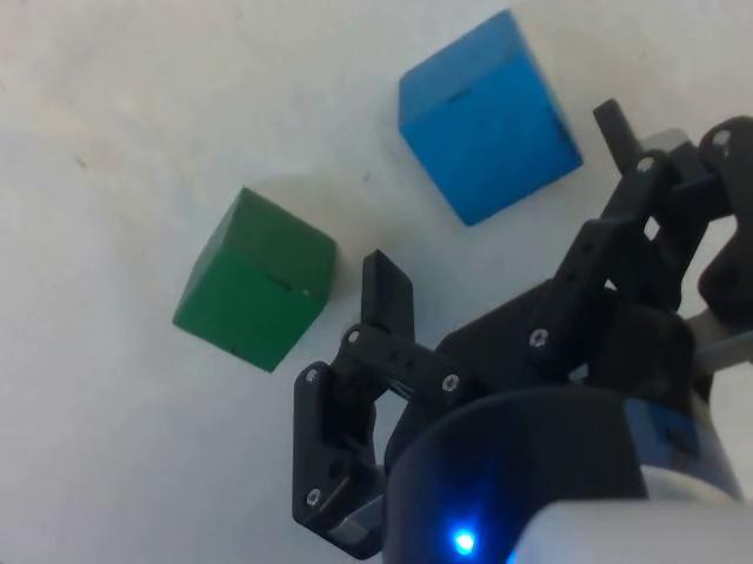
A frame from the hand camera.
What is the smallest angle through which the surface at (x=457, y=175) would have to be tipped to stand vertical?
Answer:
90 degrees
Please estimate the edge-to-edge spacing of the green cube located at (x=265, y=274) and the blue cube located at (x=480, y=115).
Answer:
66 millimeters
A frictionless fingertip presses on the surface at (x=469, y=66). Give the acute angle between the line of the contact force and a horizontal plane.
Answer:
1 degree
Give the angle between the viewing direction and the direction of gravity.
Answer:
35 degrees
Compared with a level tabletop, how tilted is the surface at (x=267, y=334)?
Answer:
1 degree
